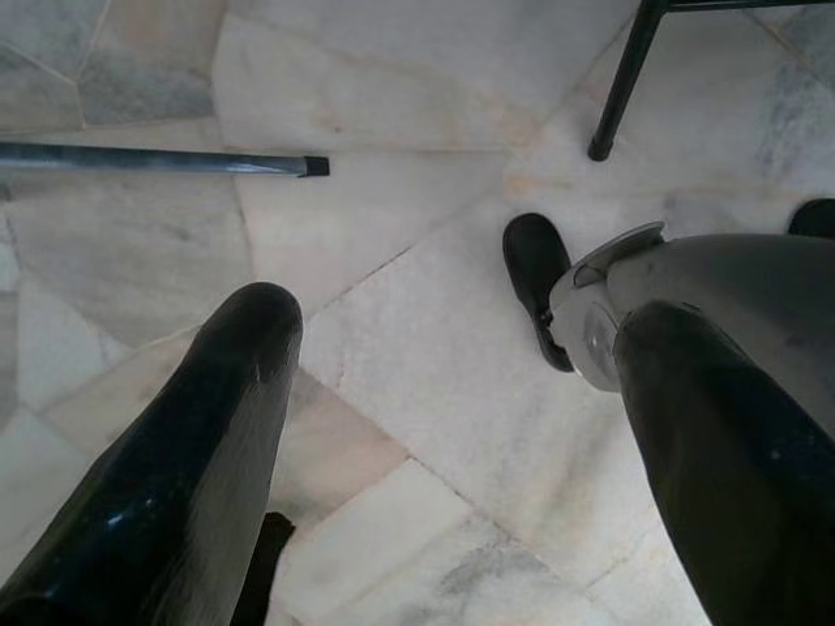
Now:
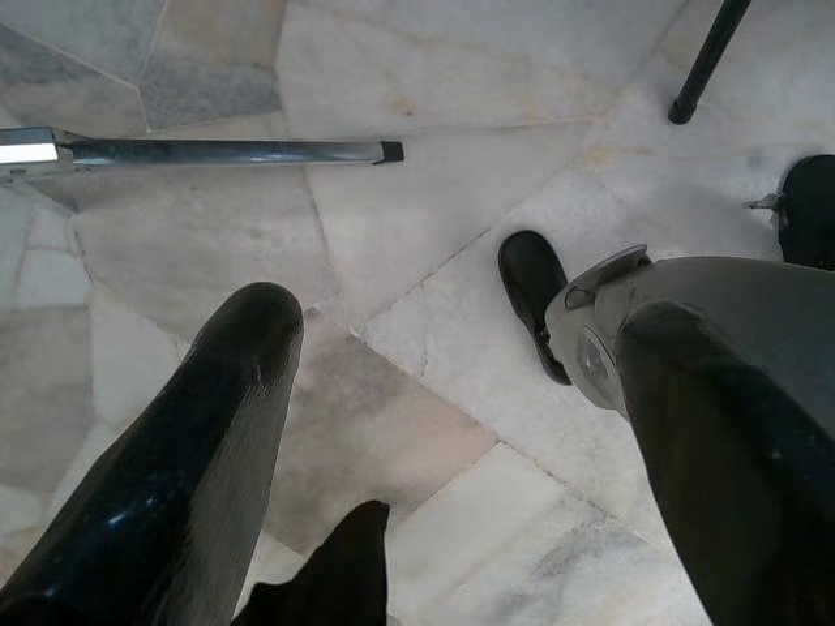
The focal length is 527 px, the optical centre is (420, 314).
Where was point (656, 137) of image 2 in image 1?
[576, 172]
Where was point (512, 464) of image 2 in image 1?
[419, 480]
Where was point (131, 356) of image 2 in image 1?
[54, 346]
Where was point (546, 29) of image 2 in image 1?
[475, 58]
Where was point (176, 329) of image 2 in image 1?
[102, 321]
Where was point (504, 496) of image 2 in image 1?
[410, 510]
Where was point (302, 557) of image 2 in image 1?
hidden
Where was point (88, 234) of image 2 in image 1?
[20, 222]
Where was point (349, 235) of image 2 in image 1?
[274, 244]
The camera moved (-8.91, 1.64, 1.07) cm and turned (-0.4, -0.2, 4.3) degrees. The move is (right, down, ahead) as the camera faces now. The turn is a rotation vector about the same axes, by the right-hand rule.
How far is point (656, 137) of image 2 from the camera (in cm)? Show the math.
Match in image 1: (576, 172)
Lens distortion: small
Without the rotation = (576, 172) rotated by (0.4, 0.2, -4.3) degrees = (567, 156)
Disparity in x = 567 - 656 = -89 px
Pixels from centre = 567 - 420 = 147 px
Depth = (focal length * move right - pixels from centre * move ahead) / disparity = (527 * (-8.91) - 147 * 1.07) / (-89) = (-4695.57 - 157.29) / (-89) = -4852.86 / (-89) = 54.5 cm
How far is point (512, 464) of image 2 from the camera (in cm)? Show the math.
Match in image 1: (419, 480)
Lens distortion: small
Without the rotation = (419, 480) rotated by (0.4, 0.2, -4.3) degrees = (433, 476)
Disparity in x = 433 - 512 = -79 px
Pixels from centre = 433 - 420 = 13 px
Depth = (focal length * move right - pixels from centre * move ahead) / disparity = (527 * (-8.91) - 13 * 1.07) / (-79) = (-4695.57 - 13.91) / (-79) = -4709.48 / (-79) = 59.6 cm
